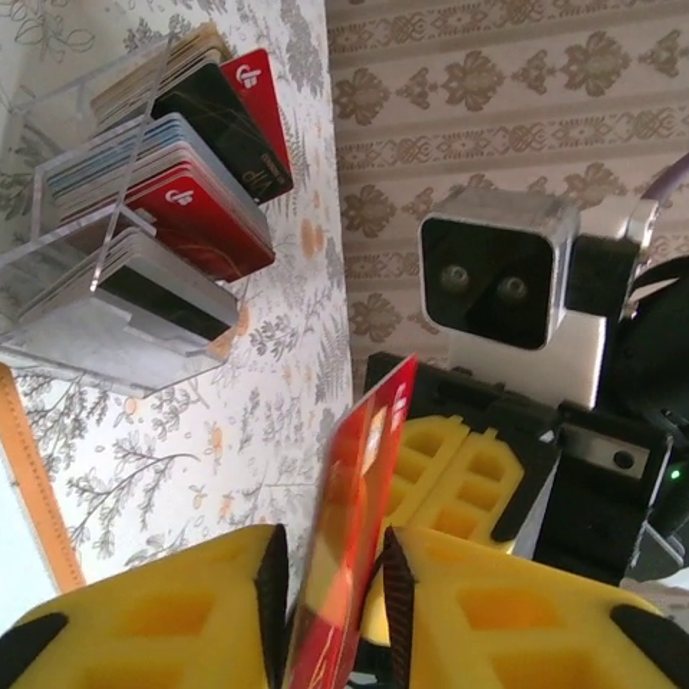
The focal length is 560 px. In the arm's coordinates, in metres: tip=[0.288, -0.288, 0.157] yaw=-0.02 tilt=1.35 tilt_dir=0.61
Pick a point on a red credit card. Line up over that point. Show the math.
Red credit card: pixel (362, 451)
Where the gripper would land: left of the picture
Error right in the picture ≈ -0.010 m (as if seen from straight overhead; perspective puts the point's pixel right of the landing spot)
Error up in the picture ≈ 0.016 m
Picture right, in the arm's axes = (cos(yaw), sin(yaw)) = (cos(-0.02), sin(-0.02)) = (1.000, -0.020)
Picture up, in the arm's axes = (-sin(yaw), cos(yaw)) = (0.020, 1.000)
Move = error right * picture right + error up * picture up = -0.010 * (1.000, -0.020) + 0.016 * (0.020, 1.000) = (-0.010, 0.016) m
Goal = tip + move = (0.288, -0.288) + (-0.010, 0.016) = (0.278, -0.272) m
Length of the move = sqrt((-0.010)^2 + 0.016^2) = 0.019 m
Lined up before moving (within 0.02 m)? 0.019 < 0.02, so yes
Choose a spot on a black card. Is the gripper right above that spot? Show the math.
Black card: pixel (203, 96)
Where the gripper would land: left of the picture
Error right in the picture ≈ 0.069 m
Error up in the picture ≈ 0.139 m
Picture right, in the arm's axes = (cos(yaw), sin(yaw)) = (cos(-0.02), sin(-0.02)) = (1.000, -0.020)
Picture up, in the arm's axes = (-sin(yaw), cos(yaw)) = (0.020, 1.000)
Move = error right * picture right + error up * picture up = 0.069 * (1.000, -0.020) + 0.139 * (0.020, 1.000) = (0.072, 0.138) m
Goal = tip + move = (0.288, -0.288) + (0.072, 0.138) = (0.360, -0.150) m
Length of the move = sqrt(0.072^2 + 0.138^2) = 0.156 m
Lined up (within 0.02 m)? 0.156 >= 0.02, so no
